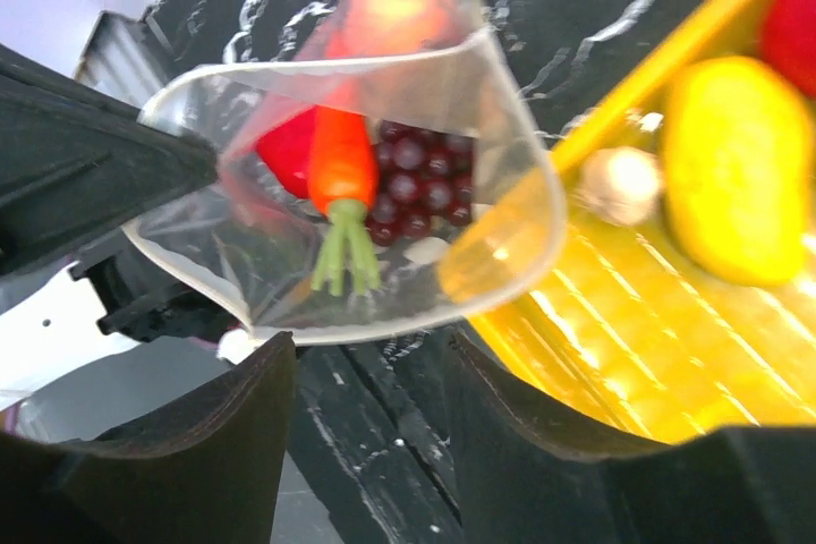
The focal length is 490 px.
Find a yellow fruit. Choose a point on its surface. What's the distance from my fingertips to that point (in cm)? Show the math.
Where the fingertips would meet: at (347, 335), depth ≈ 14.9 cm
Yellow fruit: at (737, 170), depth ≈ 23.9 cm
Forward = object depth - fingertip depth = 23.9 - 14.9 = 9.0 cm
Right of the fingertips ≈ 18.7 cm
Down from the fingertips ≈ -7.0 cm
Straight-line distance = √(forward² + right² + down²) = √(9.0² + 18.7² + (-7.0)²) = 21.9 cm
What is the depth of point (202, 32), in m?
0.469
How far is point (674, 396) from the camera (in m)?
0.311
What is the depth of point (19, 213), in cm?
15.7
